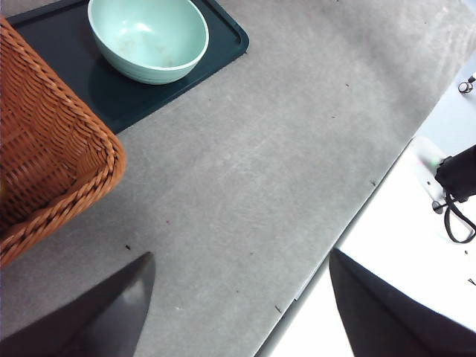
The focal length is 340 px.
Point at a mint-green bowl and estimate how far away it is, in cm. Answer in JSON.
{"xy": [149, 41], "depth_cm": 40.5}
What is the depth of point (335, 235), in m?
0.401
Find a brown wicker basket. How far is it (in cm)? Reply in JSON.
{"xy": [44, 149], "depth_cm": 30.9}
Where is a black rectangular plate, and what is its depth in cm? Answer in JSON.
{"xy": [222, 36], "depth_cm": 45.7}
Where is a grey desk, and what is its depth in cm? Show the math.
Location: (245, 163)
Edge pixels: (160, 108), (331, 245)
Size in pixels = sqrt((331 - 160)**2 + (245 - 108)**2) = 219 px
Actual size ~ 25.0 cm
Distance from the camera = focal length * actual size / size in pixels = 340 * 25.0 / 219 = 38.8 cm
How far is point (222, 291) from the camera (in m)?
0.327
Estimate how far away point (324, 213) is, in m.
0.407
